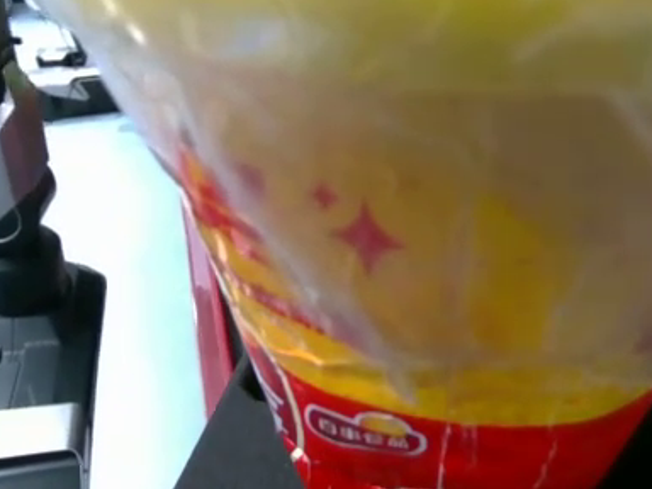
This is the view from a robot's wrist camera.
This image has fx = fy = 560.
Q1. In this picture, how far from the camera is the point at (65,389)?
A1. About 51.7 centimetres

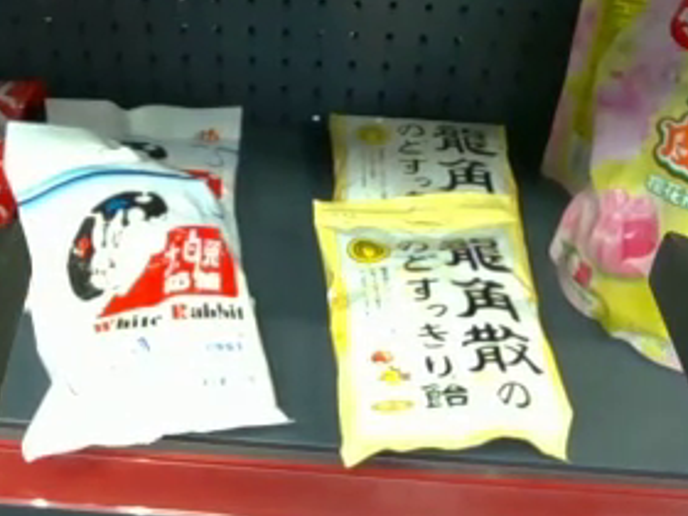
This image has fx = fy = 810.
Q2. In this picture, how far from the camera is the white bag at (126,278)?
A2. About 44.7 centimetres

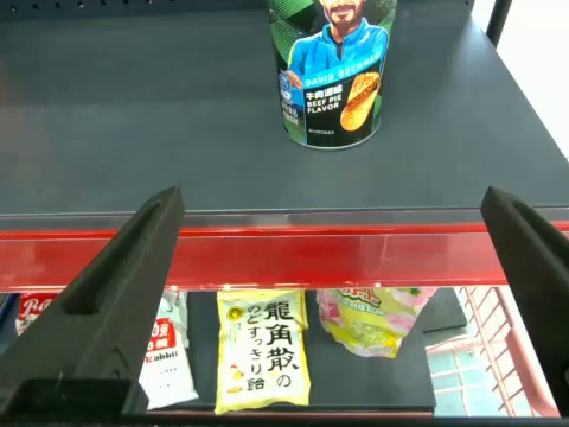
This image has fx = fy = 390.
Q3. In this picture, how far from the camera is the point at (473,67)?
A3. About 29.3 centimetres

